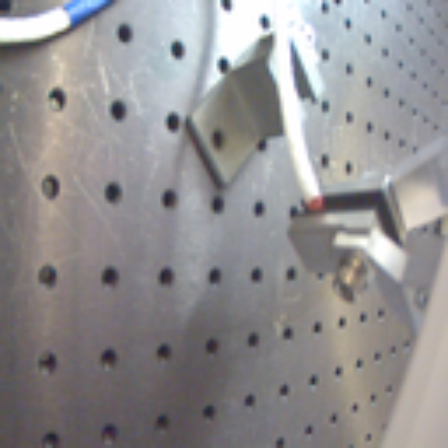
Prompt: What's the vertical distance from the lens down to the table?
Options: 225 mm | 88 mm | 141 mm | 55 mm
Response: 141 mm

